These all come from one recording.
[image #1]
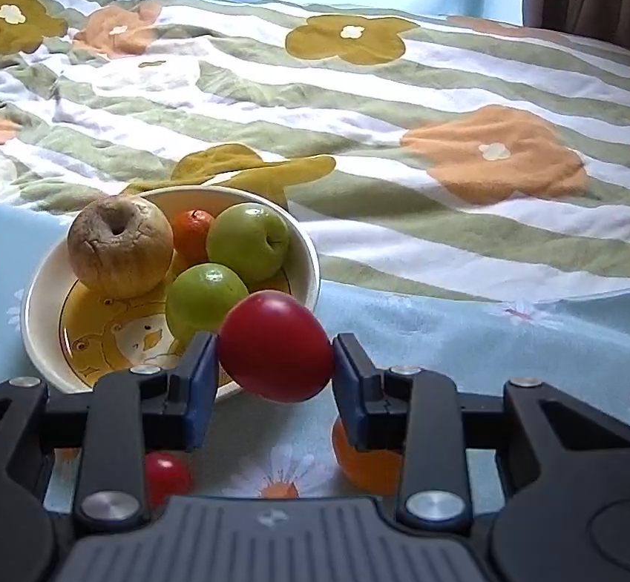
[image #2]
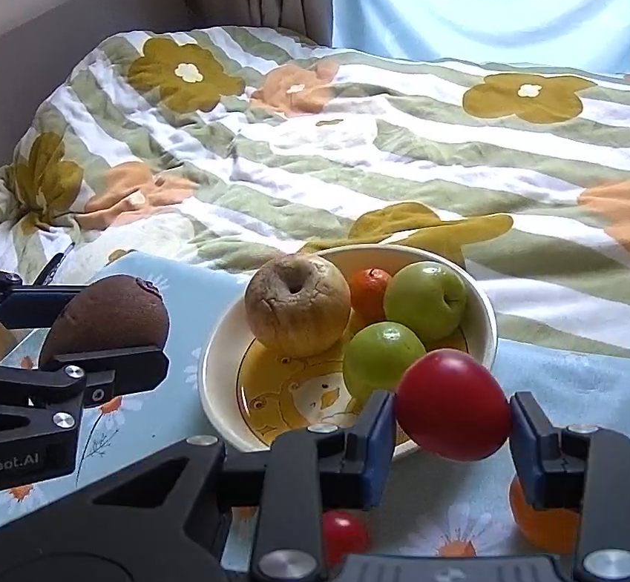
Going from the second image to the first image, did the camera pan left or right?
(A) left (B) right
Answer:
B
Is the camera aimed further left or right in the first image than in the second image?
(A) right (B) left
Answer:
A
